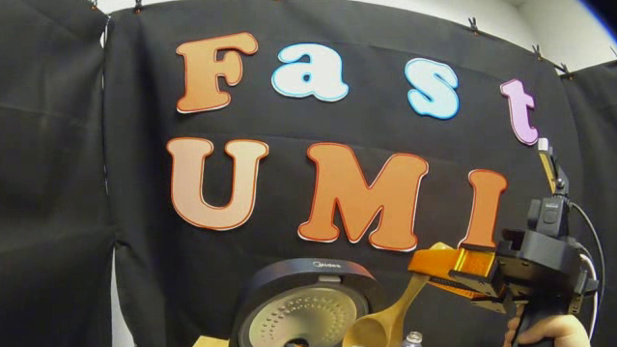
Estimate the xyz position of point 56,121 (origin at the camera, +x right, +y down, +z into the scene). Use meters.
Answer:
(-0.622, -0.188, 0.591)

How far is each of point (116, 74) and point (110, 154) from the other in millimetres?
314

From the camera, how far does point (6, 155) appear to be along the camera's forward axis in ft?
1.36

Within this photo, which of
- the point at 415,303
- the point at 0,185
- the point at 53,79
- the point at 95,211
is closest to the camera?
the point at 0,185

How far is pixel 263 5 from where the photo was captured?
88.7cm

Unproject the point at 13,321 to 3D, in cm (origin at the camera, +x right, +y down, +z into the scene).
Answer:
(-60.9, 34.7, 35.1)

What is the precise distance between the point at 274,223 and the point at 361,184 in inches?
10.42

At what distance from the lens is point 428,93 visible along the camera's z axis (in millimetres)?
880

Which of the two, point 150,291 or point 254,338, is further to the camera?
point 150,291

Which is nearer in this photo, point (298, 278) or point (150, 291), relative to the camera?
point (298, 278)

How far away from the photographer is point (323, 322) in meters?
0.38

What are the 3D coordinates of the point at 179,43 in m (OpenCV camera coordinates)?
(-0.369, -0.490, 0.853)

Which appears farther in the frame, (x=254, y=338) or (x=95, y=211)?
(x=95, y=211)

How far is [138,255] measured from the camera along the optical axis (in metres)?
0.81

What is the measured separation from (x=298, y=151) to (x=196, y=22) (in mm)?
592

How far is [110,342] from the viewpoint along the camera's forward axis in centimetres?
74.0

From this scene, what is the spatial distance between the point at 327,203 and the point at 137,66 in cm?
77.1

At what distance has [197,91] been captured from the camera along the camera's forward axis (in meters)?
0.84

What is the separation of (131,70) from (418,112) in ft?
2.93

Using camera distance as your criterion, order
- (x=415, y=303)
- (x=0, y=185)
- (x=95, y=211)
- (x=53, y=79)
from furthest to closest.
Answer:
1. (x=415, y=303)
2. (x=95, y=211)
3. (x=53, y=79)
4. (x=0, y=185)

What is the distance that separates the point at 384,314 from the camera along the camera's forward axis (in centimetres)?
30.2

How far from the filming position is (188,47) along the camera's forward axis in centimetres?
85.1

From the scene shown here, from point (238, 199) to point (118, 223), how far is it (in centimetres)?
39.2
